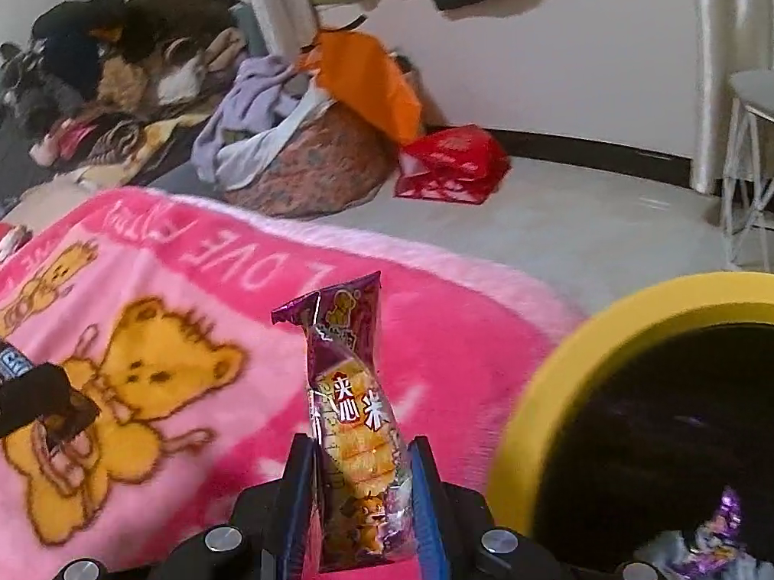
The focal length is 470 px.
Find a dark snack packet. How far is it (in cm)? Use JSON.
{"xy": [365, 466], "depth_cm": 11.2}
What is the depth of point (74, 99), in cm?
126.7
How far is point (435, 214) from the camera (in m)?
1.33
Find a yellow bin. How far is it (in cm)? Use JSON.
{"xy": [574, 476], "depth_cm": 17.7}
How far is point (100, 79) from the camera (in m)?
1.29
